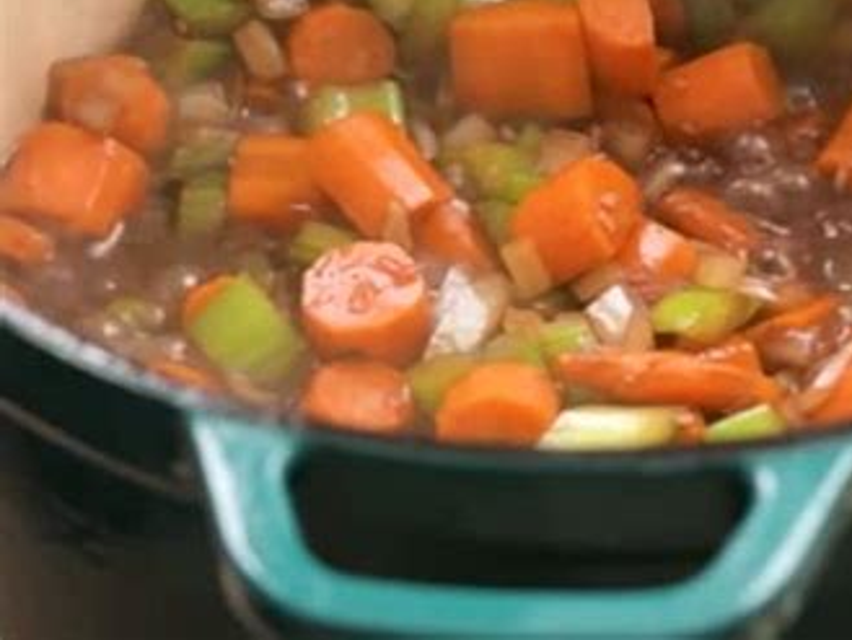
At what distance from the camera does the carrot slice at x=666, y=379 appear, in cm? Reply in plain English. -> Around 85.5 cm.
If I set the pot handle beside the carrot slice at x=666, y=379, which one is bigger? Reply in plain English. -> That's the pot handle.
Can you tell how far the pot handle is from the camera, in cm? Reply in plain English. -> The depth is 67.1 cm.
